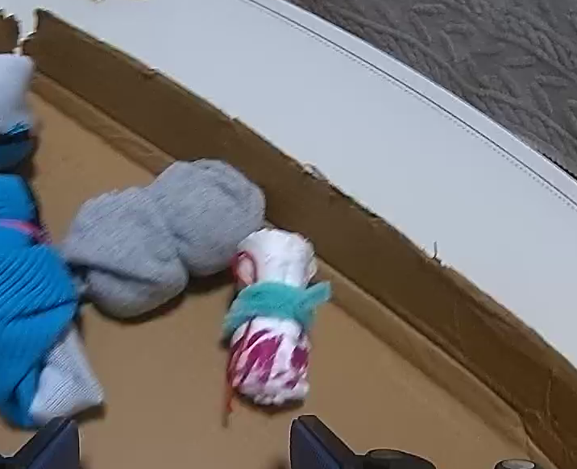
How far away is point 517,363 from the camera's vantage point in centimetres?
19.6

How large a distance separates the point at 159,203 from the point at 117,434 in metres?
0.08

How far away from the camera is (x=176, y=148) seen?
0.24 meters

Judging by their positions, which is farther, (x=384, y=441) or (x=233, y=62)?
(x=233, y=62)

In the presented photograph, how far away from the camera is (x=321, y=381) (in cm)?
21.0

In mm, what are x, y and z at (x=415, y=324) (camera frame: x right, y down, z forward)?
(47, 32, 217)

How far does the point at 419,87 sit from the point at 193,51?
0.422 feet

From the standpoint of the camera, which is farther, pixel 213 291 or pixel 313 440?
pixel 213 291

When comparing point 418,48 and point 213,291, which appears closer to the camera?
point 213,291

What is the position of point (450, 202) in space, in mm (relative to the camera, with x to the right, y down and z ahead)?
(79, -16, 282)

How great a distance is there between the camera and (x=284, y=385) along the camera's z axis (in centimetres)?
18.9

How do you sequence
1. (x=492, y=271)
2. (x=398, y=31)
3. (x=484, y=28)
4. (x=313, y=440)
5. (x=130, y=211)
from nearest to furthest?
(x=313, y=440), (x=130, y=211), (x=492, y=271), (x=484, y=28), (x=398, y=31)

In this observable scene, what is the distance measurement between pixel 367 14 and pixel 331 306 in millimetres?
912

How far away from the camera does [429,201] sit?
0.919ft

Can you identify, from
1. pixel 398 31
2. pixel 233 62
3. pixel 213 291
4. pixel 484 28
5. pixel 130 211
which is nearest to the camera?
pixel 130 211

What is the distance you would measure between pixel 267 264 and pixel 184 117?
0.246 feet

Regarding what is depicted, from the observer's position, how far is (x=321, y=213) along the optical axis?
216 mm

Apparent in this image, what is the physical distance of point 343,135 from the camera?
0.970 feet

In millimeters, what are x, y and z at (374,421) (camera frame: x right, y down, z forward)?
(32, 65, 205)

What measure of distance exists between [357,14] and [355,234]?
923 mm

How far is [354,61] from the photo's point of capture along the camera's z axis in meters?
0.34

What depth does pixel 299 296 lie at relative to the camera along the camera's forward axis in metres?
0.20

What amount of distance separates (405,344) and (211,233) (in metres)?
0.08
